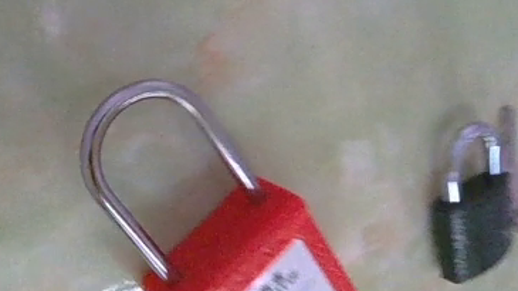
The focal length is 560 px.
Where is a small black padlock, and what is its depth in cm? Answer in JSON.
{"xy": [474, 216], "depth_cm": 17.8}
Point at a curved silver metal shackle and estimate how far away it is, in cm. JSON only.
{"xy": [142, 91], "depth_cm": 12.1}
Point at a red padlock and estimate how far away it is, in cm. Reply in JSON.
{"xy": [256, 290], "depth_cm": 12.3}
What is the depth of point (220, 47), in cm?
12.9
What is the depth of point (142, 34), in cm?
11.8
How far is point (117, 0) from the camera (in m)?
0.114
